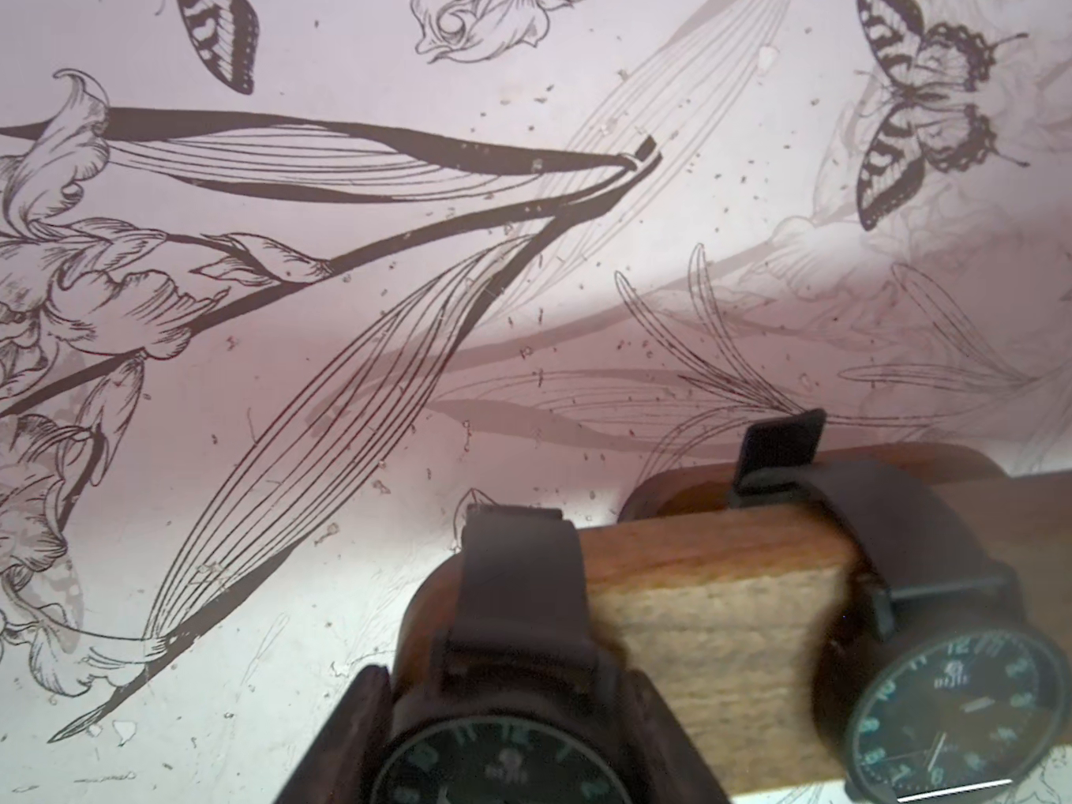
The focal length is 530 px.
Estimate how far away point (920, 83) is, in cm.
19.3
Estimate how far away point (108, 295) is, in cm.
17.9
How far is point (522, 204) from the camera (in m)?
0.19
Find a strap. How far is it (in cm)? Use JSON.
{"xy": [922, 550], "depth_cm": 9.1}
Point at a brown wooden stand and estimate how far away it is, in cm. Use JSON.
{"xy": [696, 613], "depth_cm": 9.2}
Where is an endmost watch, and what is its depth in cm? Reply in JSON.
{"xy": [501, 797], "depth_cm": 7.1}
